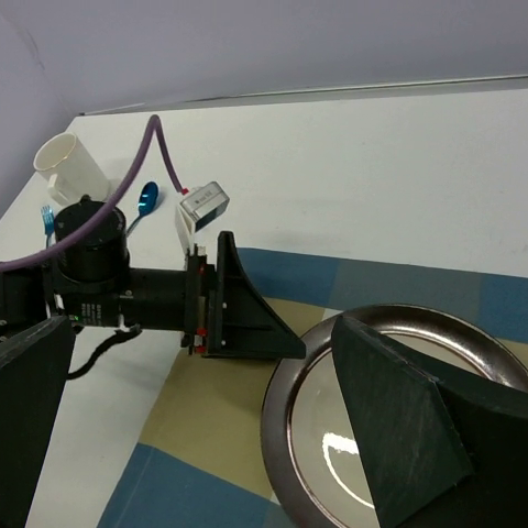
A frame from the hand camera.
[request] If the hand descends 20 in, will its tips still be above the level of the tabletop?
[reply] No.
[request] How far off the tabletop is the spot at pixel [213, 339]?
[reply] About 5.3 in.
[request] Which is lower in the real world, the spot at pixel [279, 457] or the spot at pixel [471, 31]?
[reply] The spot at pixel [279, 457].
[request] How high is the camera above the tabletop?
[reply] About 16.4 in.
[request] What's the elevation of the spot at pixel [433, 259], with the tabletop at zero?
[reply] About 0.0 in.
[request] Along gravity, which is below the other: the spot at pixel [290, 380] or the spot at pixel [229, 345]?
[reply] The spot at pixel [290, 380].
